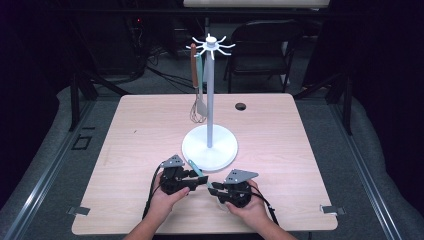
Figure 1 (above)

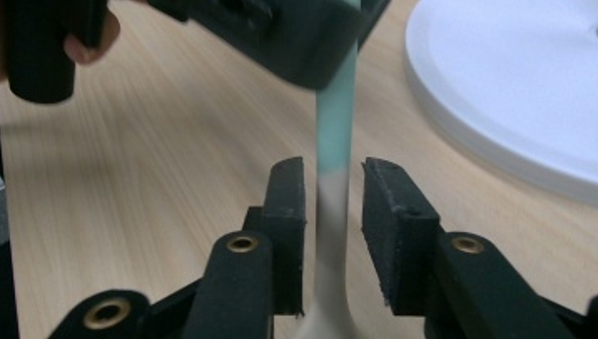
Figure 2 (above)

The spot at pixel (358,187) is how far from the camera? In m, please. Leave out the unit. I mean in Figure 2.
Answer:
0.158
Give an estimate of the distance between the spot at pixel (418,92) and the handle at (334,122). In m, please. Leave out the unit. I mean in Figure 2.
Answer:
0.120
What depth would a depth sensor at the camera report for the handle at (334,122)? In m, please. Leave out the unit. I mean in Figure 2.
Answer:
0.080
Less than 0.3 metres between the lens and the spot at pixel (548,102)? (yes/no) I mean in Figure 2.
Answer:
yes
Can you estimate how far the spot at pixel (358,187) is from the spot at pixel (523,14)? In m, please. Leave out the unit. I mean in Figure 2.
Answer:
0.147
